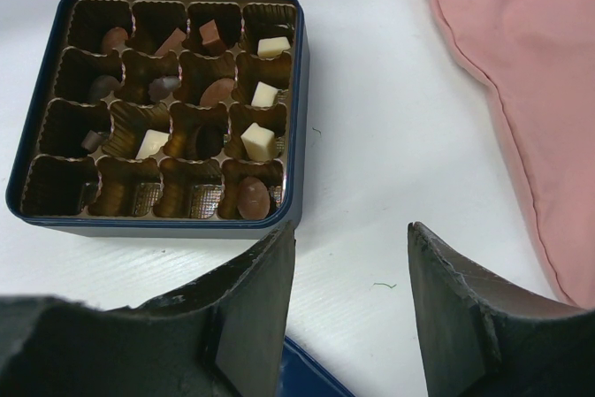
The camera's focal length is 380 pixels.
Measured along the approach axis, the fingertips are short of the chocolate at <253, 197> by 9 centimetres.
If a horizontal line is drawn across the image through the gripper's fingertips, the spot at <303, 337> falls below it.
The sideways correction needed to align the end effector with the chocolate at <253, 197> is 7 centimetres to the left.
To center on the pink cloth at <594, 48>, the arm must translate right.
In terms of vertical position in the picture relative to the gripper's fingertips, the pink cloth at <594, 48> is further up.
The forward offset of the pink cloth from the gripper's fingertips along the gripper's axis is 20 centimetres.
